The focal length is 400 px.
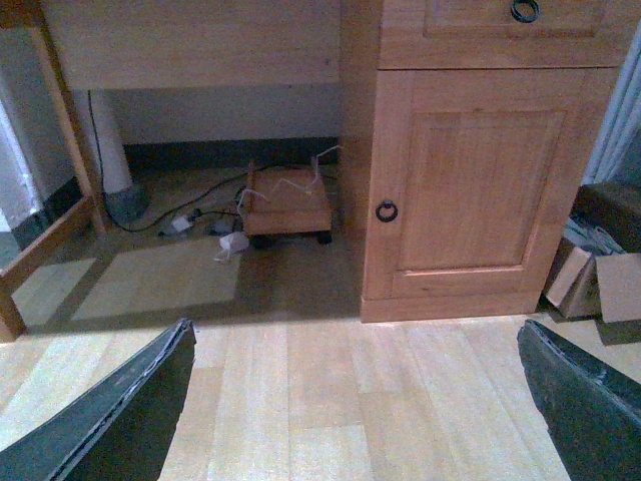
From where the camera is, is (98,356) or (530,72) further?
(98,356)

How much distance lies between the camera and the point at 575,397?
0.080 meters

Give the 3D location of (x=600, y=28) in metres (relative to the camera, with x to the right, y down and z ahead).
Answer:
(0.447, -0.347, 0.633)

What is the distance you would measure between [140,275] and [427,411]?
0.825 m

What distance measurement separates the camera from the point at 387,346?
2.825 feet

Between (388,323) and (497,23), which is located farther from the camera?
(388,323)

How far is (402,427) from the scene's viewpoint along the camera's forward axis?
2.262 ft

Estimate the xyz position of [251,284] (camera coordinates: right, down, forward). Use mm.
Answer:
(-183, 103, 1058)

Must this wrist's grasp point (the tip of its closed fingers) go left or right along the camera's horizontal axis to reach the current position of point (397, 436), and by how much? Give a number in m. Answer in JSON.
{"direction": "right", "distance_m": 0.122}

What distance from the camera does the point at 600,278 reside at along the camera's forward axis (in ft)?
2.526

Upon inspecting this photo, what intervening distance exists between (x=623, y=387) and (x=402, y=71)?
0.659 metres

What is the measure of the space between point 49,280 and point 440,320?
1.036m

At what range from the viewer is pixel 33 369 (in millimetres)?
816

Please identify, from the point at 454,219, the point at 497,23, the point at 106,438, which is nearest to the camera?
the point at 106,438

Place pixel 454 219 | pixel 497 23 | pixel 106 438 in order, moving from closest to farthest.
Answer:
1. pixel 106 438
2. pixel 497 23
3. pixel 454 219

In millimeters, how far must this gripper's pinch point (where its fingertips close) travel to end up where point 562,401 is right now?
48

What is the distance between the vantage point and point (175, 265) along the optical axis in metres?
1.141

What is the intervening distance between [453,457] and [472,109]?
581 millimetres

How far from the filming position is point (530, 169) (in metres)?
0.747

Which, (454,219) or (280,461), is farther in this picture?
(454,219)

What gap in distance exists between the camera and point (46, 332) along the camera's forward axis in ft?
2.997

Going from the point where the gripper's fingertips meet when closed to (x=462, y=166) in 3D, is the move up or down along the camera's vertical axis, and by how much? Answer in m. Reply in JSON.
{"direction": "up", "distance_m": 0.168}

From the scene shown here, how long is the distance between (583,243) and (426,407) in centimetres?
46.4

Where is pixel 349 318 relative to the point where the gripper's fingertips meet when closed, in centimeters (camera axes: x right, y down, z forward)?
(5.8, 14.9, 84.0)

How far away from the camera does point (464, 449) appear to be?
652 millimetres

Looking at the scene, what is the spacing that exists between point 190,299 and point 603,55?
38.70 inches

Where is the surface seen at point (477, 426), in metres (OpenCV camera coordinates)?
(0.273, 0.316, 0.690)
